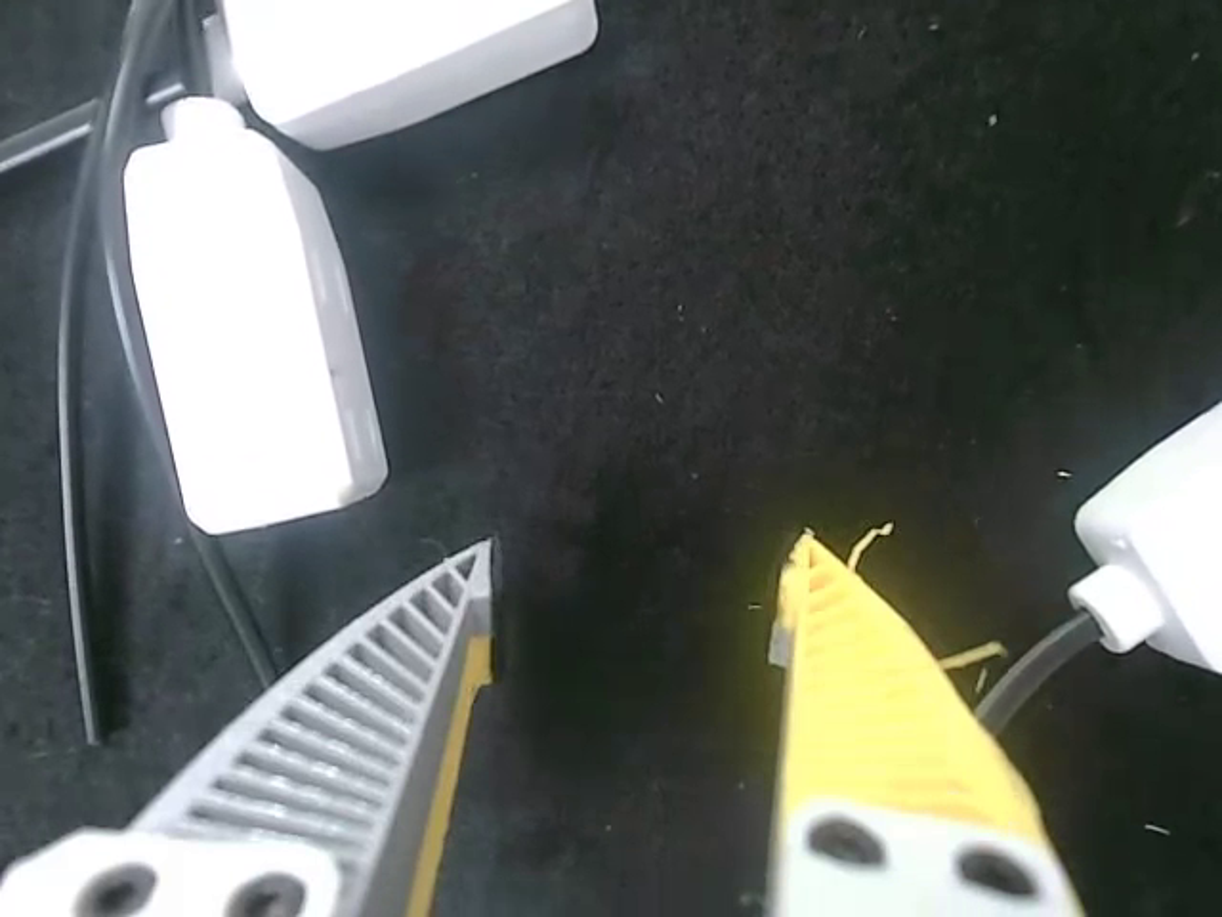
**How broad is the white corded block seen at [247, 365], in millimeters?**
approximately 28 millimeters

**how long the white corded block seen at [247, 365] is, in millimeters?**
approximately 59 millimeters

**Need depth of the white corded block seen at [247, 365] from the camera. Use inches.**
approximately 4.3 inches

